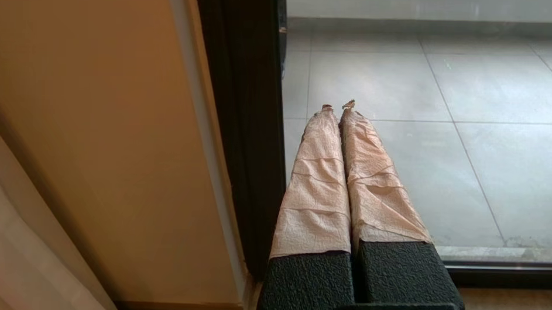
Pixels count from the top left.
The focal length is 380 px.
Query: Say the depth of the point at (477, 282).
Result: 94.2 centimetres.
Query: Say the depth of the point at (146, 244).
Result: 74.6 centimetres.
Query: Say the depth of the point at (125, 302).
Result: 92.0 centimetres.
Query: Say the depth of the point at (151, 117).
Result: 52.5 centimetres.
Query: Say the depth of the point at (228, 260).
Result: 75.6 centimetres.
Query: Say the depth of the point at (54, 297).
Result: 65.6 centimetres.
